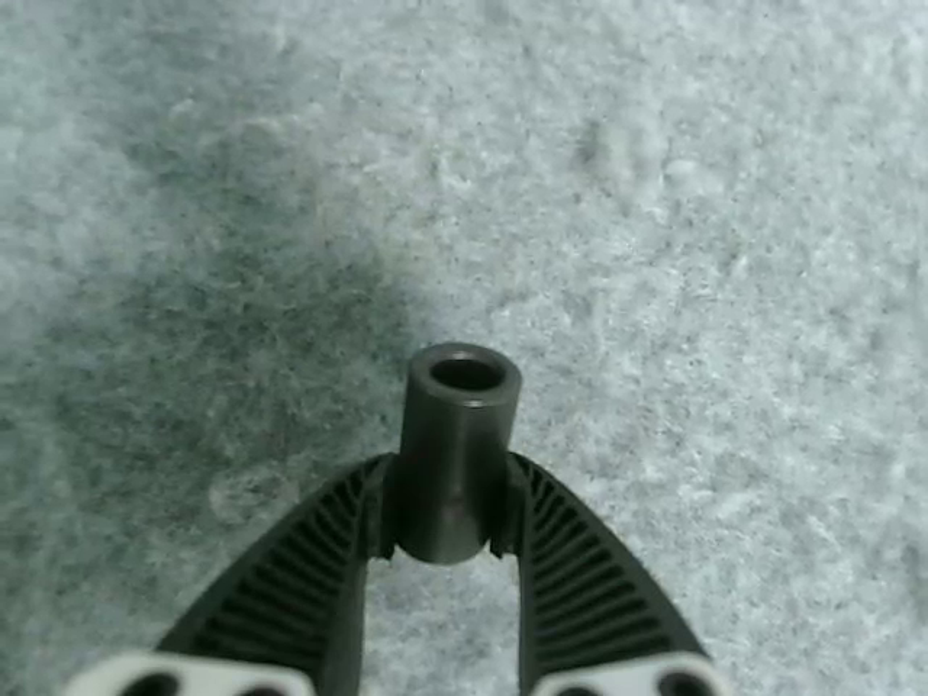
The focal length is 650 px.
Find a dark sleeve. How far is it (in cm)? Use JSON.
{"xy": [454, 442], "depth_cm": 10.8}
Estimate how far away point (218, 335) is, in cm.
14.9
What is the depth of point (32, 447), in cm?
13.6
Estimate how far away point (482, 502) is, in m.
0.115
